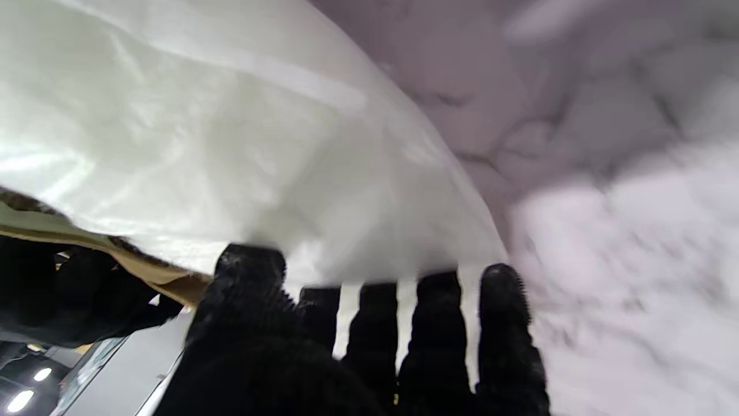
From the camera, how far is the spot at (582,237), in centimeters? 18.0
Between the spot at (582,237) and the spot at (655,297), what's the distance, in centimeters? 6.5
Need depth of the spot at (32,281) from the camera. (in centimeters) 19.5
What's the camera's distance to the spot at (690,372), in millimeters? 228
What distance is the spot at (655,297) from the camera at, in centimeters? 18.9
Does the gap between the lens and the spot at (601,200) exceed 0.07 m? yes
